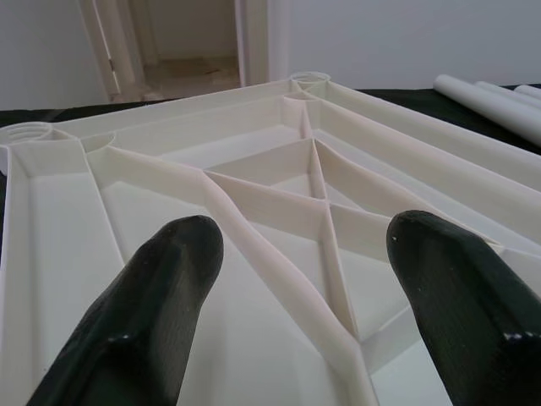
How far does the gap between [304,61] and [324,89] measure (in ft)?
0.708

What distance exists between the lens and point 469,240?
0.238ft

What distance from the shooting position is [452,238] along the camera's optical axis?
7.4 cm

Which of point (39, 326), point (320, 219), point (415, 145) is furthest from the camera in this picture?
point (415, 145)

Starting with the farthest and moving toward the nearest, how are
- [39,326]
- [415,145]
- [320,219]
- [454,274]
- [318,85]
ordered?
[318,85] → [415,145] → [320,219] → [39,326] → [454,274]

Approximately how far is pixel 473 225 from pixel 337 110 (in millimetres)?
177

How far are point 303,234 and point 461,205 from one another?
11.2 cm

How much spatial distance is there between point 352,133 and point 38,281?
0.267 meters

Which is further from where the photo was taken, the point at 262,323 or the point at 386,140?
the point at 386,140

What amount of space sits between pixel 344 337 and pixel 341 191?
0.126 metres

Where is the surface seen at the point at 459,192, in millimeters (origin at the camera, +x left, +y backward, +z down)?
(-129, -234, -7)

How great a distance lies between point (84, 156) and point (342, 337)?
215 mm

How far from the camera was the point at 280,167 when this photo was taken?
254 millimetres

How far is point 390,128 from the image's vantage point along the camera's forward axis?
0.286 m

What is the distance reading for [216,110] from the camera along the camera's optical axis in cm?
31.8

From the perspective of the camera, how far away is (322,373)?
136 mm

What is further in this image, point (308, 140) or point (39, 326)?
point (308, 140)

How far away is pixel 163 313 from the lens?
0.061 meters

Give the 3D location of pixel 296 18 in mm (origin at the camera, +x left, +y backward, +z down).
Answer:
(-37, -530, -288)

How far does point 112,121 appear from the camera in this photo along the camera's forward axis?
0.254m

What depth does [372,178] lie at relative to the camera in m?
0.233

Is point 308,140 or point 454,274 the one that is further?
point 308,140

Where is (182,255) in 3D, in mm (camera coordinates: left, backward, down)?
(19, -73, 11)
